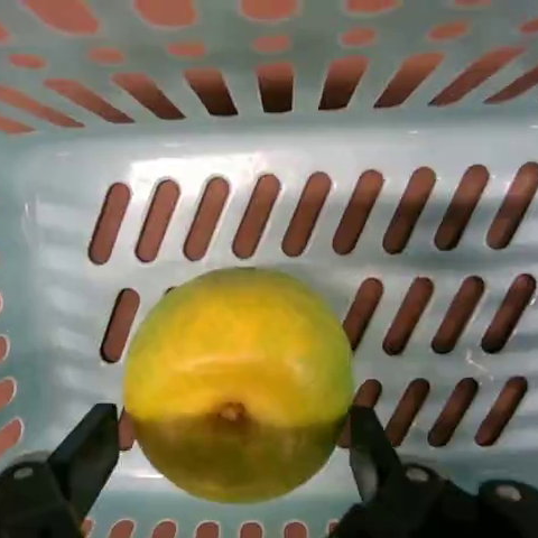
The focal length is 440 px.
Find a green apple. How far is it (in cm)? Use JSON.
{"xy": [235, 376], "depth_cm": 12.5}
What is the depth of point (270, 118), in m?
0.163
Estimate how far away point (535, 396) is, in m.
0.197
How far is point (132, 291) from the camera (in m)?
0.199
